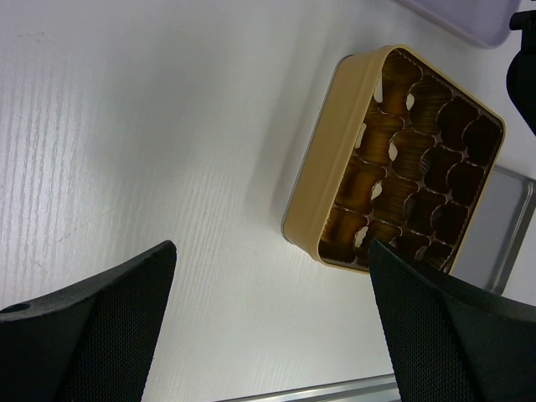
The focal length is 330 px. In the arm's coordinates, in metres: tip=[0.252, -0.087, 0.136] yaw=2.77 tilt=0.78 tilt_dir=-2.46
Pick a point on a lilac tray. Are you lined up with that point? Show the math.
Lilac tray: pixel (481, 21)
Going straight down, the gripper lands at: (199, 194)
Gap right in the image: about 0.313 m
Gap up in the image: about 0.163 m
Image right, in the arm's axes = (cos(yaw), sin(yaw)) = (cos(2.77), sin(2.77)) = (-0.932, 0.363)
Image up, in the arm's axes = (-sin(yaw), cos(yaw)) = (-0.363, -0.932)
Move = gap right * image right + gap up * image up = 0.313 * (-0.932, 0.363) + 0.163 * (-0.363, -0.932) = (-0.351, -0.038) m
New position = tip + move = (0.252, -0.087) + (-0.351, -0.038) = (-0.099, -0.125) m
Distance to move = sqrt((-0.351)^2 + (-0.038)^2) = 0.353 m
Lined up (within 0.02 m)? 0.353 >= 0.02, so no
